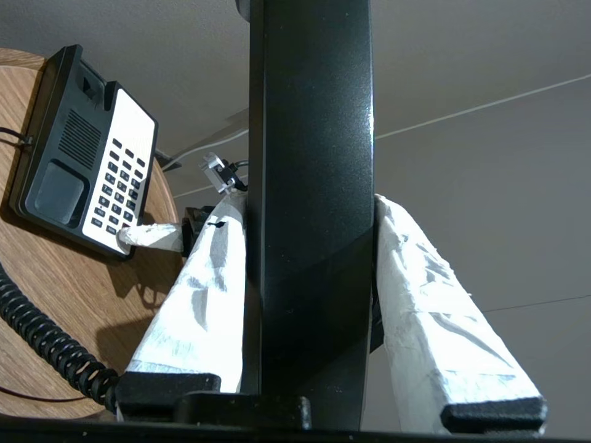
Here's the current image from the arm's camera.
Say the depth of the point at (44, 402). Report lengths in millimeters. No need to be exact. Spell it out. -> Three hundred fifty-nine millimetres
Checking: how far is the phone handset @ (311, 122) from my camera right now (millimeters)? No need to be exact. Spell it out. -> Ninety-eight millimetres
Quick sanity check: the point at (570, 275) more than 440 millimetres out from the camera? -> Yes
Distance between the point at (526, 261) and the phone handset @ (311, 122) please
Report lengths in millimeters. No need to be exact. Spell it out. -> Nine hundred sixty-seven millimetres
Let me know the depth of the point at (19, 390). Report lengths in millimeters. No need to be exact. Spell it out. -> Three hundred forty millimetres
From the viewpoint of this shot, is the point at (106, 181) under 240 millimetres away? -> No
Q: distance between the point at (125, 220) and the point at (19, 390) (millimeters)? No need to be exact. Spell it out. -> Two hundred seven millimetres
